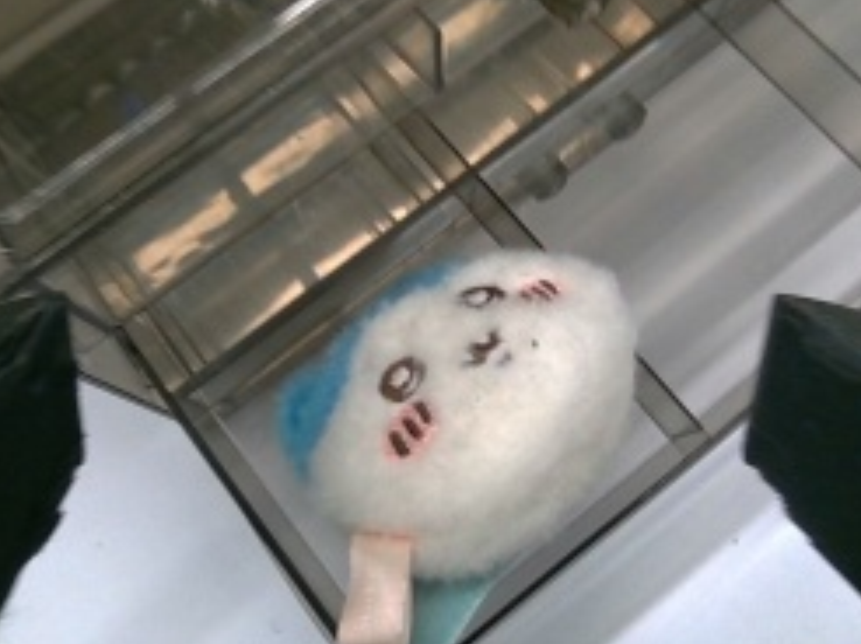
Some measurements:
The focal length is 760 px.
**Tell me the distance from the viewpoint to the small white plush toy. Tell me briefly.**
It's roughly 11.4 centimeters from the lens.

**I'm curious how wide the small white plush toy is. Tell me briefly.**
5.9 centimeters wide.

